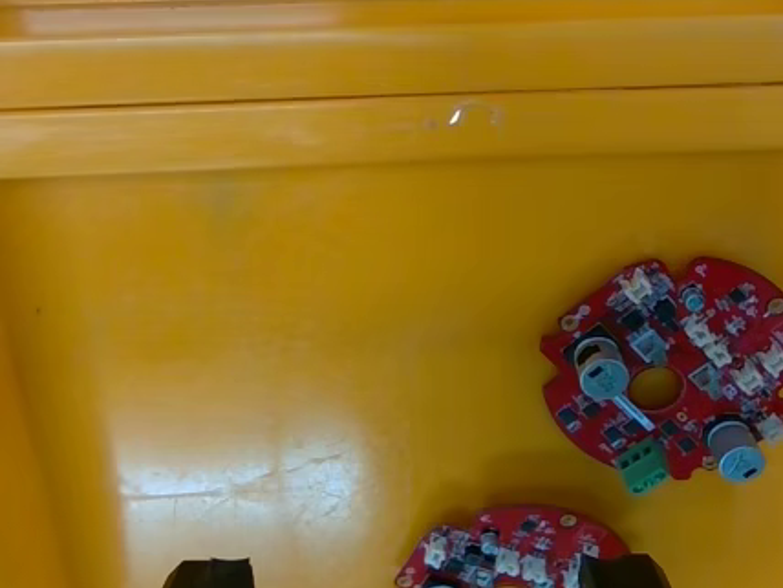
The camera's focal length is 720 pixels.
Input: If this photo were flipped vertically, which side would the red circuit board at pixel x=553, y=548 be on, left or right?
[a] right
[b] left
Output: a
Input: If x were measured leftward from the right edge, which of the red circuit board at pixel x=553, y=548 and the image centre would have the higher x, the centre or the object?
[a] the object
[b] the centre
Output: b
